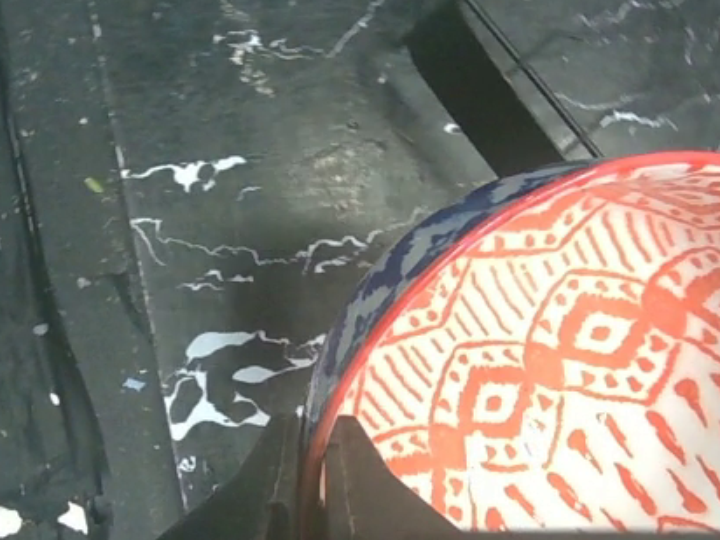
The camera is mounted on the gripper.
How far from pixel <455, 441> is pixel <271, 511>?
(A) 0.10 metres
(B) 0.05 metres
A
How far from pixel <706, 226> is pixel <600, 462>?
(A) 0.06 metres
(B) 0.13 metres
A
How far from pixel <154, 411> is pixel <252, 250>?
(A) 0.13 metres
(B) 0.22 metres
(C) 0.07 metres
C
Of pixel <252, 250> and pixel <600, 462>, which sits deeper in the scene?
(A) pixel <600, 462>
(B) pixel <252, 250>
B
Is pixel <271, 511> at less than 0.04 metres from the camera?
(A) Yes
(B) No
B
Can you tell how far pixel <409, 406> is from the camera?
(A) 0.37 metres
(B) 0.17 metres
(C) 0.08 metres
B
